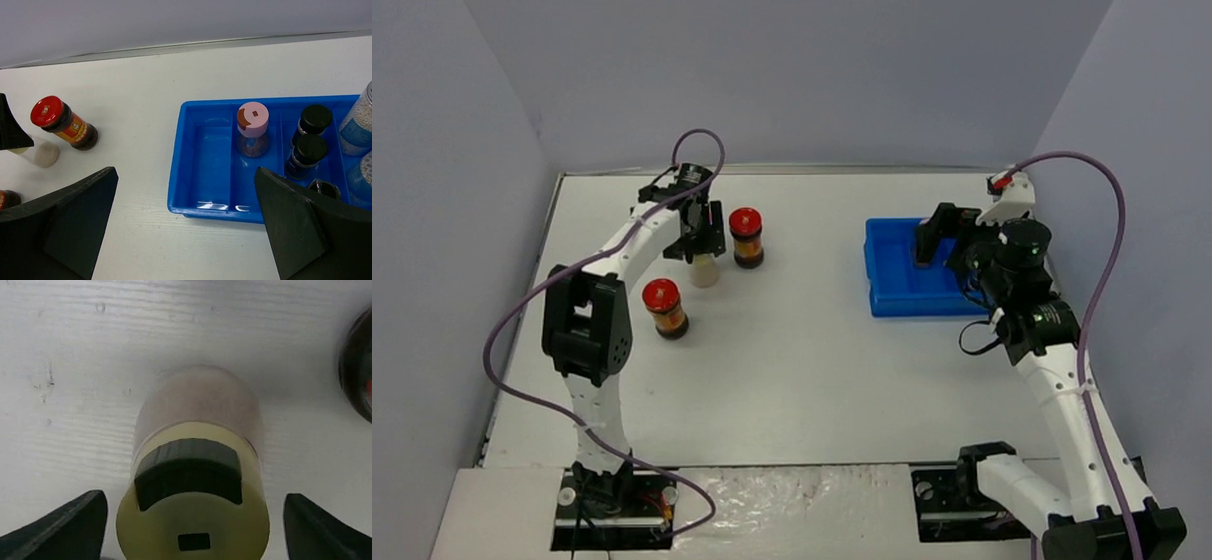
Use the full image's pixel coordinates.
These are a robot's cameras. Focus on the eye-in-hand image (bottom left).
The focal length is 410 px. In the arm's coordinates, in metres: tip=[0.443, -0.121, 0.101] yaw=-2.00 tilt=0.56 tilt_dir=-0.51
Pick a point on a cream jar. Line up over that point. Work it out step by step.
Cream jar: at (193, 547)
Where the gripper would land: (194, 499)
Error right in the image ≈ -0.001 m
Error up in the image ≈ -0.004 m
Image right, in the arm's axes = (cos(yaw), sin(yaw)) = (cos(-2.00), sin(-2.00)) = (-0.416, -0.909)
Image up, in the arm's axes = (-sin(yaw), cos(yaw)) = (0.909, -0.416)
Move = error right * image right + error up * image up = -0.001 * (-0.416, -0.909) + (-0.004) * (0.909, -0.416) = (-0.003, 0.003) m
Goal = tip + move = (0.443, -0.121) + (-0.003, 0.003) = (0.440, -0.118) m
Length of the move = sqrt((-0.003)^2 + 0.003^2) = 0.004 m
Already lined up (within 0.02 m)? 0.004 < 0.02, so yes
